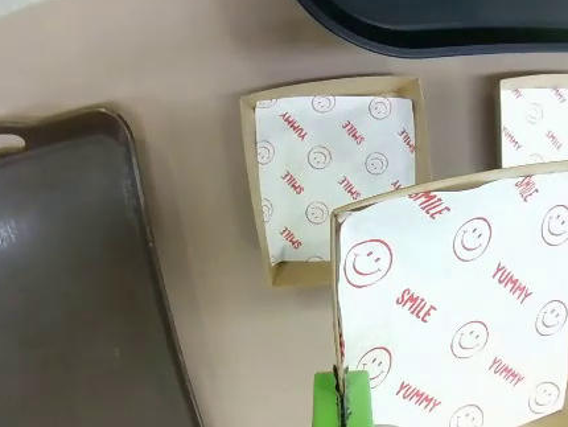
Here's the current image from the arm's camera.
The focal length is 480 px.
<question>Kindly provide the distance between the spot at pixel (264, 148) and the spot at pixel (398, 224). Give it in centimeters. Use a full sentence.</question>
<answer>The direct distance between the spot at pixel (264, 148) and the spot at pixel (398, 224) works out to 23.1 cm.</answer>
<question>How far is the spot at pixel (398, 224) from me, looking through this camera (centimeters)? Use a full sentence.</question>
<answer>The range from the camera to the spot at pixel (398, 224) is 14.2 cm.</answer>
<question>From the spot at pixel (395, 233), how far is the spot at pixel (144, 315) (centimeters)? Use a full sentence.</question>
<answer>From the spot at pixel (395, 233) to the spot at pixel (144, 315) it is 30.1 cm.</answer>
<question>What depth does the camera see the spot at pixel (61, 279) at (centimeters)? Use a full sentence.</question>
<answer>The distance between the lens and the spot at pixel (61, 279) is 38.1 cm.</answer>
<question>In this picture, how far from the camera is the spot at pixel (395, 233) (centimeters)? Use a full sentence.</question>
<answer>In camera coordinates, the spot at pixel (395, 233) has a depth of 14.2 cm.</answer>
